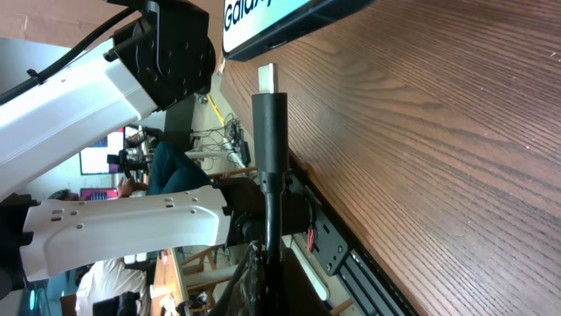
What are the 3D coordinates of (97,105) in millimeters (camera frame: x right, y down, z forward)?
(-137, -39, 214)

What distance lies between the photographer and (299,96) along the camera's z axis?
1.678ft

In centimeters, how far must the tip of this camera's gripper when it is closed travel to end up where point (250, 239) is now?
29.1

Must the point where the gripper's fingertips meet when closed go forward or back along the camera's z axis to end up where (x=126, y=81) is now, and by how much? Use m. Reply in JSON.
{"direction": "forward", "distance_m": 0.117}

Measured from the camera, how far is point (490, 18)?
0.835 ft

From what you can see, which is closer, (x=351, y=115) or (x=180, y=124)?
(x=351, y=115)

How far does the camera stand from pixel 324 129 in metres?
0.453

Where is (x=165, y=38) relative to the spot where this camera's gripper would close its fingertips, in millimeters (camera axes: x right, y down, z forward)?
(-81, -120, 109)

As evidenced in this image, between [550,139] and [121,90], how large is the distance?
33.4 centimetres

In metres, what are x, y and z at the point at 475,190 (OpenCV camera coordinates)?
(0.187, 0.031, 0.266)

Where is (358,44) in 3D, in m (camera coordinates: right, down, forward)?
(0.110, -0.155, 0.390)

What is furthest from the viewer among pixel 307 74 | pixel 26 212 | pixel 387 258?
pixel 307 74

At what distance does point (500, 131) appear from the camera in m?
0.249

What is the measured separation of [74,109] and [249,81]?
1.671 ft

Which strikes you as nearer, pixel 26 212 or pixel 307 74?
pixel 26 212

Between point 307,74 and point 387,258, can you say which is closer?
point 387,258

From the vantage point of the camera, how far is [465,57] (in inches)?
10.74

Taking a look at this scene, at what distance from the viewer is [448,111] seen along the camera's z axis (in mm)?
287

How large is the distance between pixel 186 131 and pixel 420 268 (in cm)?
418.4

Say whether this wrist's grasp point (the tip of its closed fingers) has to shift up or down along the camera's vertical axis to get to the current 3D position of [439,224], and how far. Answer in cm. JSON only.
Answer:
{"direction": "down", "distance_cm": 3.6}

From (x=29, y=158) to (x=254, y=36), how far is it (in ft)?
0.761

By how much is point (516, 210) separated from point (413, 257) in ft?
0.389

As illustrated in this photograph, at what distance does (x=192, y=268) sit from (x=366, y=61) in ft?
7.247

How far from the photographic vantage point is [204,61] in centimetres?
22.7

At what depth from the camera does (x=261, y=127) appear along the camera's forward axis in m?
0.084

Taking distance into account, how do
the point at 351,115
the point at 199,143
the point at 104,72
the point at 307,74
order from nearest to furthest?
the point at 104,72 → the point at 351,115 → the point at 307,74 → the point at 199,143

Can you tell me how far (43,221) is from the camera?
0.862 feet
